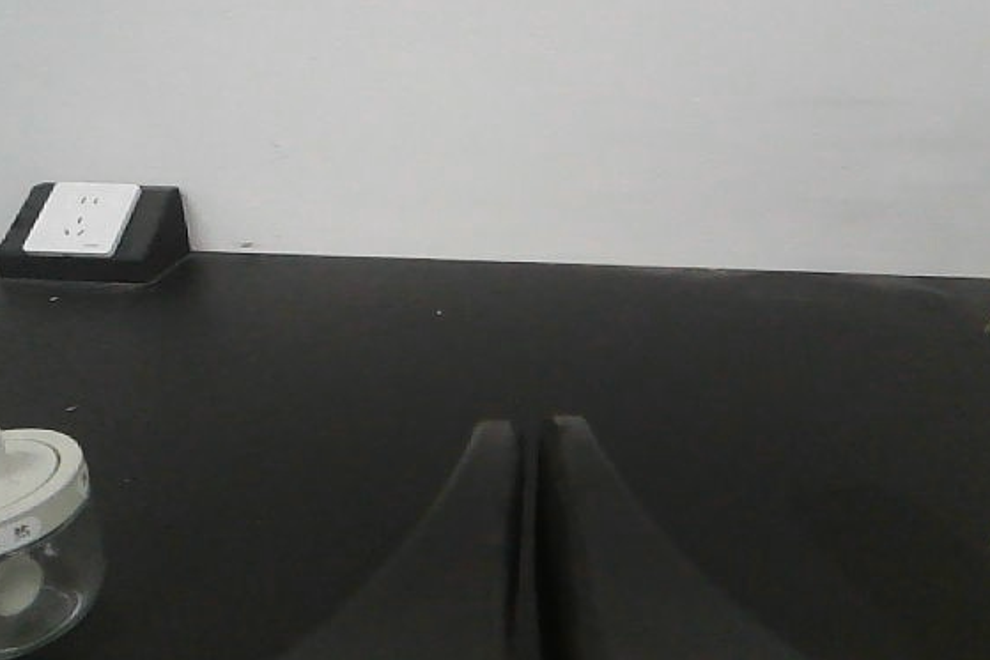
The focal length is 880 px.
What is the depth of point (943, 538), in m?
0.50
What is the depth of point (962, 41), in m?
0.78
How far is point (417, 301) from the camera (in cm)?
78.6
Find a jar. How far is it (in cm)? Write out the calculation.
Pixel: (15, 542)
Opposite edges: (33, 429), (33, 652)
Apparent size = 652 - 429 = 223 px
Actual size ≈ 10.2 cm
Depth = focal length × actual size / apparent size = 880 × 10.2 / 223 = 40.3 cm
